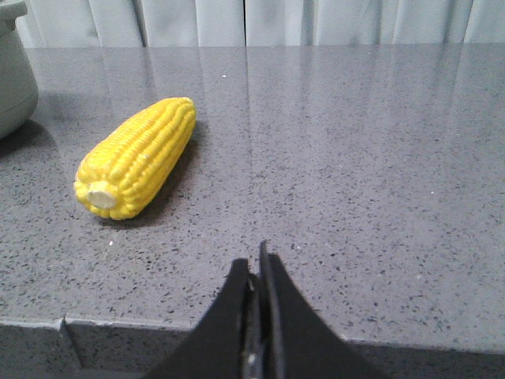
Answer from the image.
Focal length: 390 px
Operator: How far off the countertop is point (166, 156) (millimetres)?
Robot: 28 millimeters
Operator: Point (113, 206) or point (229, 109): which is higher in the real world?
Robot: point (113, 206)
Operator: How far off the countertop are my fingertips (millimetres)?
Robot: 67 millimeters
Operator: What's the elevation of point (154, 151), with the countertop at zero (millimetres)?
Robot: 37 millimeters
